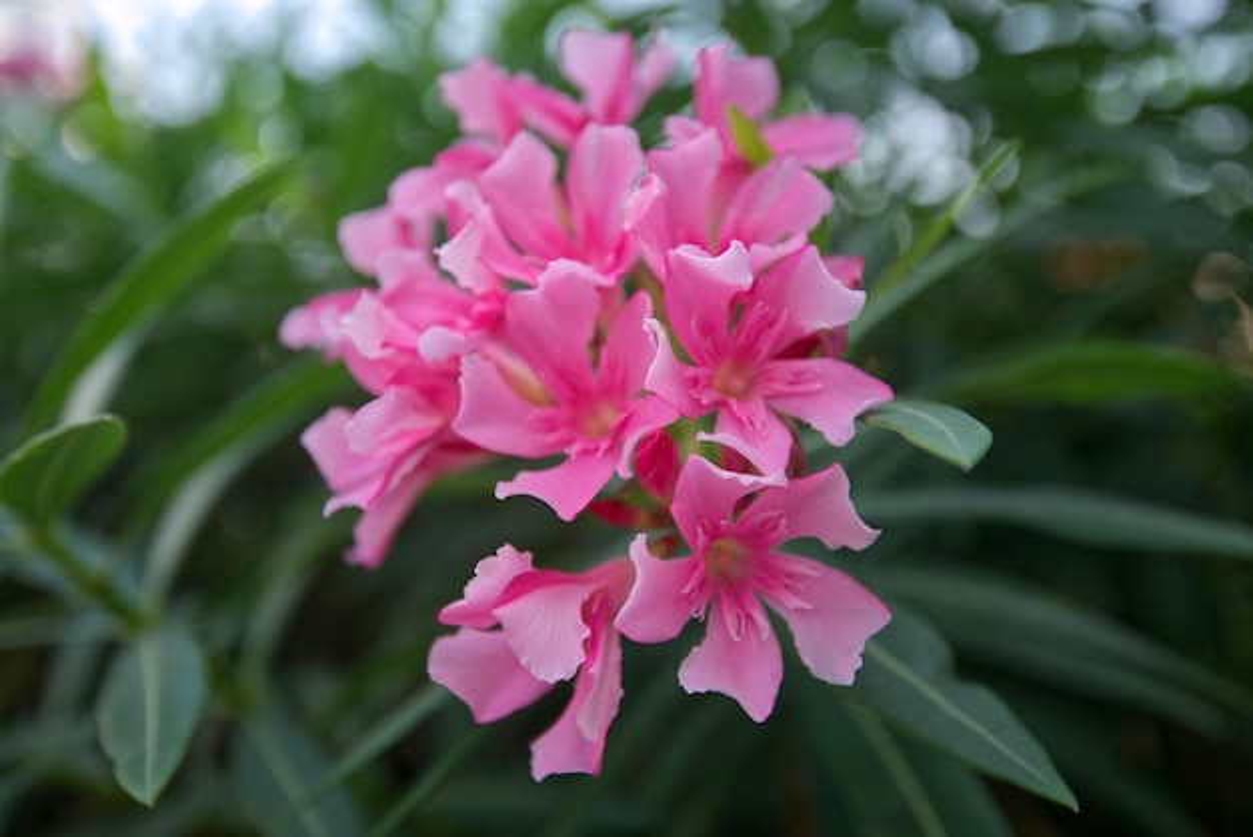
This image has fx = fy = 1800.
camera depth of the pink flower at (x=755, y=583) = 12.7 inches
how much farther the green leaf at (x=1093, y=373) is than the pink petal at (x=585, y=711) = 3.1 inches
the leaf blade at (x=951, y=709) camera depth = 13.3 inches
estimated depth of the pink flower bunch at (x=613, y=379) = 13.1 inches
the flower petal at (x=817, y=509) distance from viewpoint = 12.3 inches
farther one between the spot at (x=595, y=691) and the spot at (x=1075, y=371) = the spot at (x=1075, y=371)
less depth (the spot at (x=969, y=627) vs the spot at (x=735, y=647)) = the spot at (x=735, y=647)
